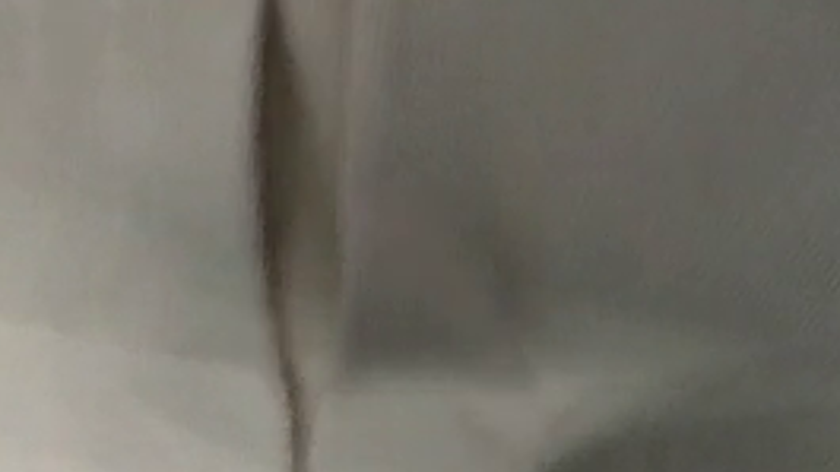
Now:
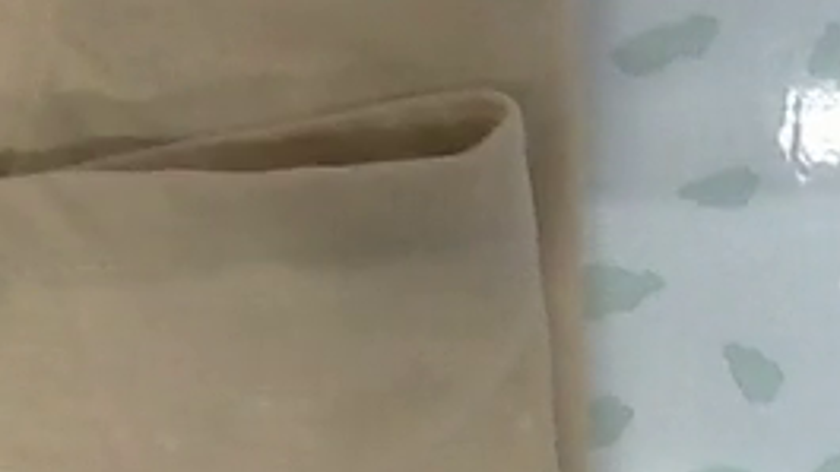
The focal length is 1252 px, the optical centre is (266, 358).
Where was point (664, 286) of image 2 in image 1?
out of view
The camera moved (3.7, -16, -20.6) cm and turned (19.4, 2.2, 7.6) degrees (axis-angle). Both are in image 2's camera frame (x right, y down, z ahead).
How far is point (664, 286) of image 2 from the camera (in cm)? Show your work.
Match in image 1: out of view, so can't triangulate
Depth by eye ≈ 19.0 cm
